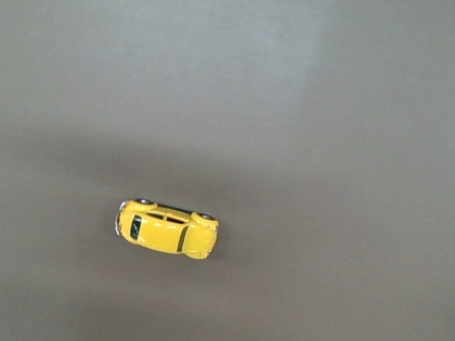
### Let's figure out how wide the yellow beetle car at (156, 226) is. Report lengths in centimetres.
4.9 centimetres

